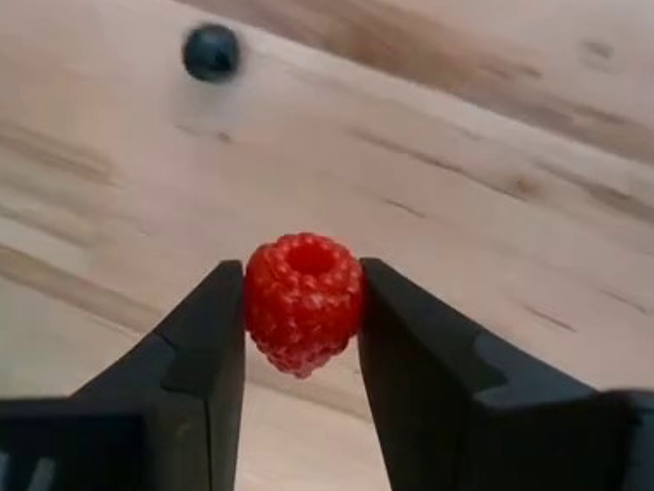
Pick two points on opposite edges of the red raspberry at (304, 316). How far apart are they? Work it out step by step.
Physical size ≈ 2.7 cm
Edges: (304, 233), (304, 378)
Size in the image = 378 − 233 = 145 px
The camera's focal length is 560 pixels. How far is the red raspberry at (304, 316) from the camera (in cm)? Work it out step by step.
Distance = focal length × physical size / size in the image = 560 × 2.7 / 145 = 10.4 cm
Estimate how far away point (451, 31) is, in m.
0.139
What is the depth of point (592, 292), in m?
0.145
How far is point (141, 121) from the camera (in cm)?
15.9
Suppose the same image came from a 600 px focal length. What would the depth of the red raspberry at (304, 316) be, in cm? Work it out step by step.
Distance = focal length × physical size / size in the image = 600 × 2.7 / 145 = 11.2 cm
